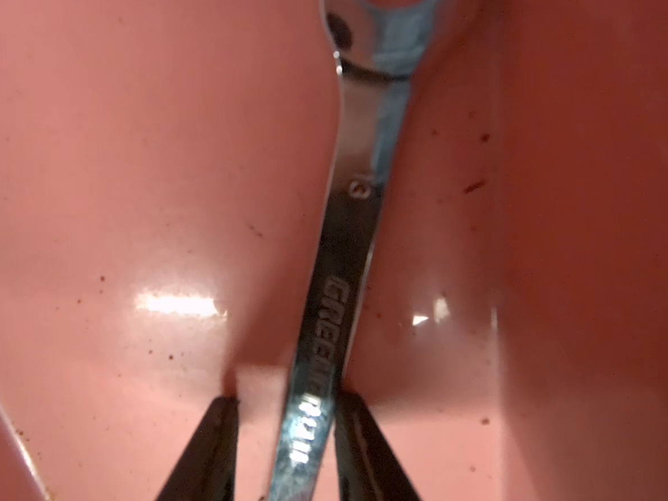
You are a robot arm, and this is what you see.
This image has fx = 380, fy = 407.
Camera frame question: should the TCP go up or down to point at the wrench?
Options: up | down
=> up
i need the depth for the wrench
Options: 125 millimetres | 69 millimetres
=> 69 millimetres
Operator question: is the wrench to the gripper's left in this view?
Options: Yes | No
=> No
